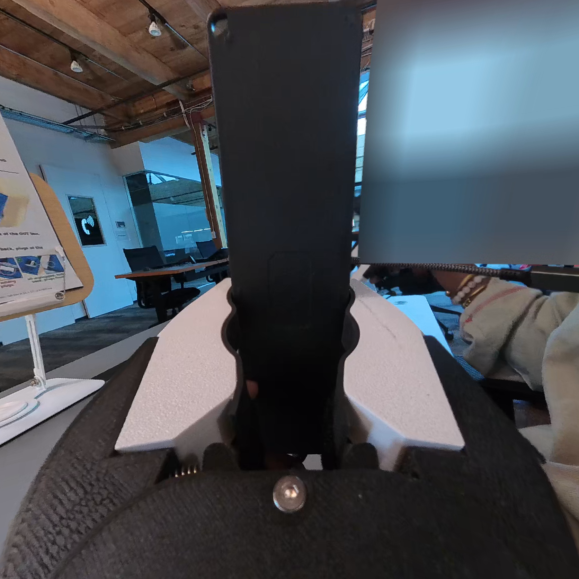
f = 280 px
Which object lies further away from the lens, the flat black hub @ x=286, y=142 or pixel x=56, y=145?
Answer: It's pixel x=56, y=145.
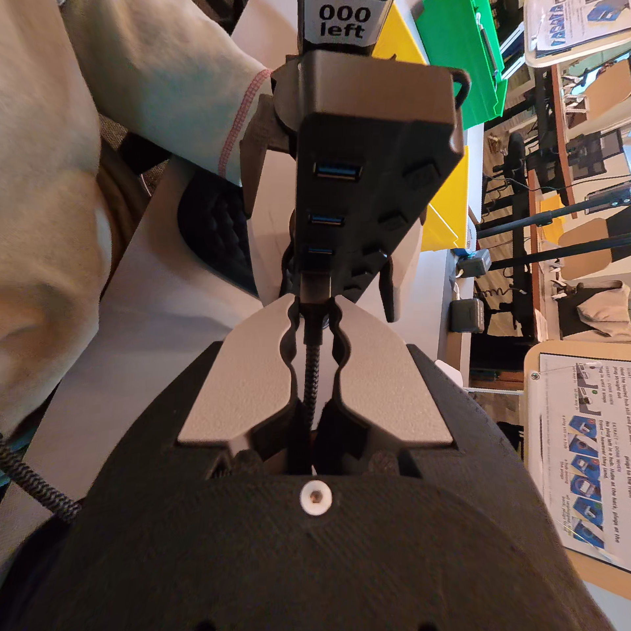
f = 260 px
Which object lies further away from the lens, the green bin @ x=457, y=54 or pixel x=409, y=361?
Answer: It's the green bin @ x=457, y=54.
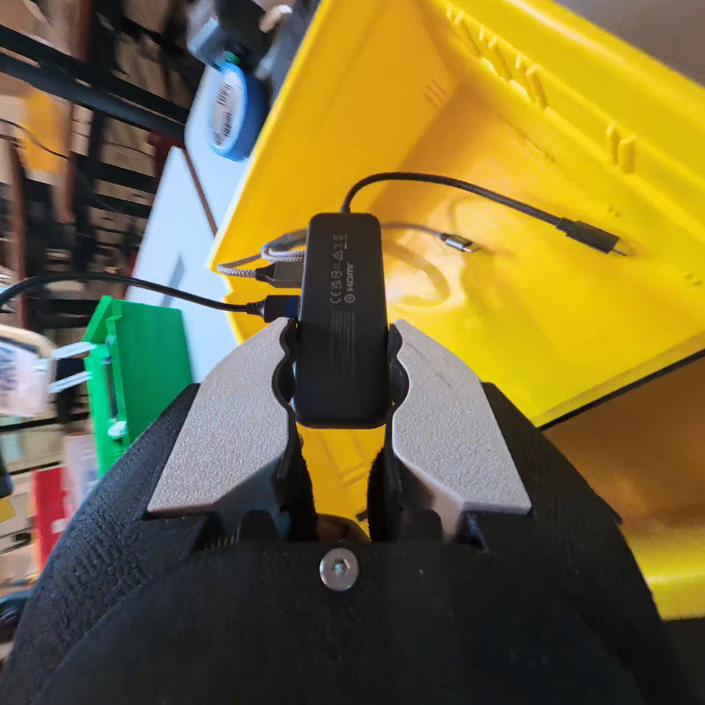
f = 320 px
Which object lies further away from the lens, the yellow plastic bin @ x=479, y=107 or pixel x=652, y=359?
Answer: It's the yellow plastic bin @ x=479, y=107.
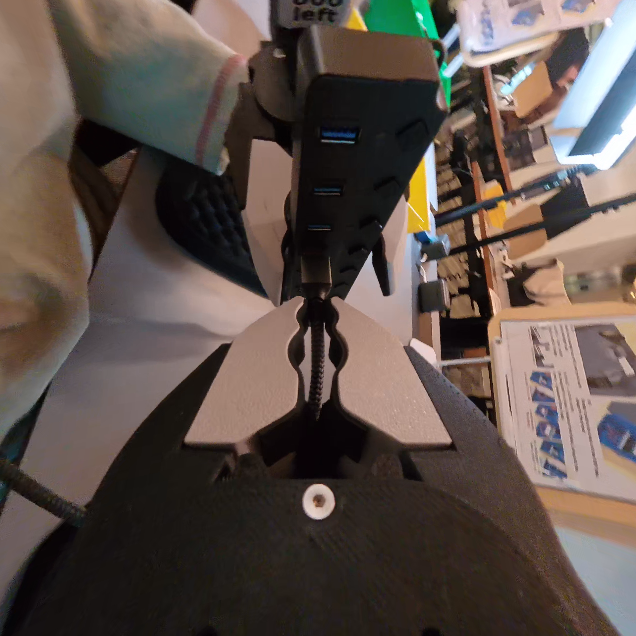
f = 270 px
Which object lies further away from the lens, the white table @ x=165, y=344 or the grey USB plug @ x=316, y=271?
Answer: It's the white table.
